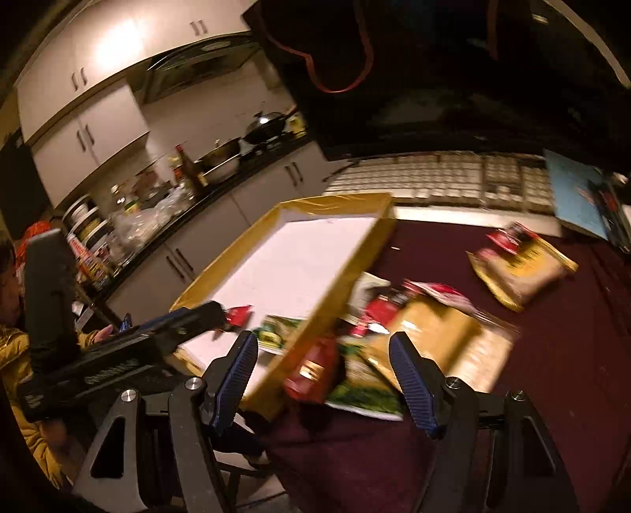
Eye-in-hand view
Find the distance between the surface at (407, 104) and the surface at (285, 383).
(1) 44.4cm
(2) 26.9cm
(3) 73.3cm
1
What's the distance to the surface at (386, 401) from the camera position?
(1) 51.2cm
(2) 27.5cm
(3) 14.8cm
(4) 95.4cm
3
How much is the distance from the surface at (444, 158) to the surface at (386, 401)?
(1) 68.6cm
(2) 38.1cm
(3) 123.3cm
2
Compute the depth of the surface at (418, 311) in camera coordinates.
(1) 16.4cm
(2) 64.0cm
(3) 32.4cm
1
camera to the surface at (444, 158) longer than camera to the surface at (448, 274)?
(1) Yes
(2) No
1
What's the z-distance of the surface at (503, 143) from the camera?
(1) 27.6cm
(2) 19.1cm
1
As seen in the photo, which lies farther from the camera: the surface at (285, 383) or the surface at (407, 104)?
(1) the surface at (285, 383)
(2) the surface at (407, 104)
2
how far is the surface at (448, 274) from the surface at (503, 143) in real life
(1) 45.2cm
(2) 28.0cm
2
